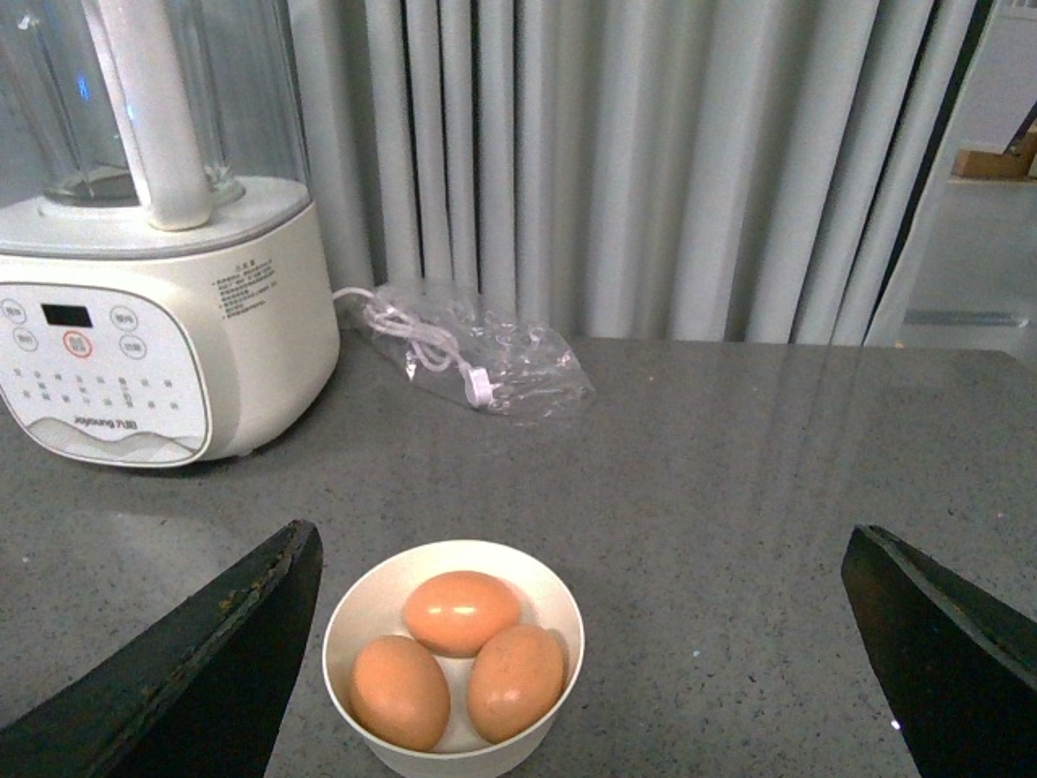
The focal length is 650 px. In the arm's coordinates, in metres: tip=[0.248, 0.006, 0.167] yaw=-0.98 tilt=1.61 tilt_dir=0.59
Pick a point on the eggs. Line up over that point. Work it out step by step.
Eggs: pixel (462, 610)
Spot straight below the gripper: below the picture
Gap right in the picture ~ -0.040 m
Gap up in the picture ~ 0.153 m
Picture right, in the arm's axes = (cos(yaw), sin(yaw)) = (cos(-0.98), sin(-0.98)) = (0.557, -0.830)
Picture up, in the arm's axes = (-sin(yaw), cos(yaw)) = (0.830, 0.557)
Move = gap right * picture right + gap up * picture up = -0.040 * (0.557, -0.830) + 0.153 * (0.830, 0.557) = (0.105, 0.118) m
Target = tip + move = (0.248, 0.006) + (0.105, 0.118) = (0.353, 0.124) m
Length of the move = sqrt(0.105**2 + 0.118**2) = 0.158 m
Lined up to begin with (within 0.02 m)? 0.158 >= 0.02, so no
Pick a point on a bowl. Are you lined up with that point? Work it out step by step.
Bowl: pixel (349, 608)
Spot straight below the gripper: below the picture
Gap right in the picture ~ -0.095 m
Gap up in the picture ~ 0.149 m
Picture right, in the arm's axes = (cos(yaw), sin(yaw)) = (cos(-0.98), sin(-0.98)) = (0.557, -0.830)
Picture up, in the arm's axes = (-sin(yaw), cos(yaw)) = (0.830, 0.557)
Move = gap right * picture right + gap up * picture up = -0.095 * (0.557, -0.830) + 0.149 * (0.830, 0.557) = (0.071, 0.162) m
Target = tip + move = (0.248, 0.006) + (0.071, 0.162) = (0.319, 0.168) m
Length of the move = sqrt(0.071**2 + 0.162**2) = 0.177 m
Lined up (within 0.02 m)? 0.177 >= 0.02, so no
